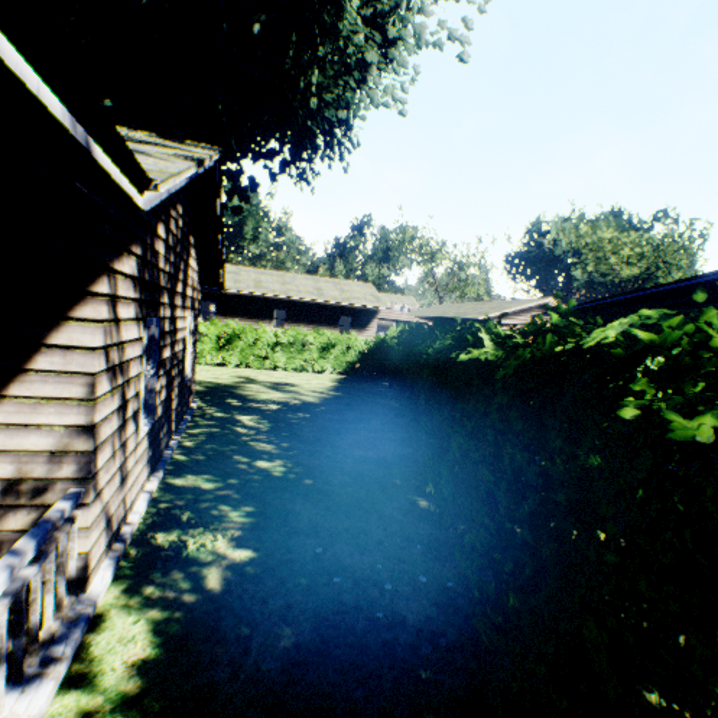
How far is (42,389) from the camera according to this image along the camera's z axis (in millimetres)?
4104

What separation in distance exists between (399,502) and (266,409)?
7.81 meters

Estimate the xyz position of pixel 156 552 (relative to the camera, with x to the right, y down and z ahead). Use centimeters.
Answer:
(-232, 224, 544)

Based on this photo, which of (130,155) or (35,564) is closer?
(130,155)

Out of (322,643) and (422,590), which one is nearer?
(322,643)

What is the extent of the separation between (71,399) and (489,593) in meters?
3.86

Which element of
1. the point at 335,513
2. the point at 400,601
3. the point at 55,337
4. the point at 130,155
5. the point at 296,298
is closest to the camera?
the point at 130,155

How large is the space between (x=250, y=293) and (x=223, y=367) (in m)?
11.3

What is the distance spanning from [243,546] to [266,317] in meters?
30.3

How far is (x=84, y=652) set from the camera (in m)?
3.86

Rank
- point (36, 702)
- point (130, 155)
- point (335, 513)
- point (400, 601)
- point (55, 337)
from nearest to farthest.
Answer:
1. point (130, 155)
2. point (36, 702)
3. point (55, 337)
4. point (400, 601)
5. point (335, 513)

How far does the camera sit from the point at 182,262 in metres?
9.37

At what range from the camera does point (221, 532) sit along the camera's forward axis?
6.03 metres

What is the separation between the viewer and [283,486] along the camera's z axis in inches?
315

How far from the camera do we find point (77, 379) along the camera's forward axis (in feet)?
13.6

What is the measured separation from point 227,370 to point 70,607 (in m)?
20.1

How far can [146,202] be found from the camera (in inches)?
126

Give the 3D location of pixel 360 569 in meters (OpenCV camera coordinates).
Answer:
(0.02, 2.50, 5.41)

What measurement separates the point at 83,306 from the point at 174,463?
5.33 m

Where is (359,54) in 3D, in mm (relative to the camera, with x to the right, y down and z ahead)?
(25, -9886, 15381)

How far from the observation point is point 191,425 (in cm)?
1174

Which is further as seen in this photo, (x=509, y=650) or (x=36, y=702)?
(x=509, y=650)

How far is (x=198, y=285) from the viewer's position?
12914 mm
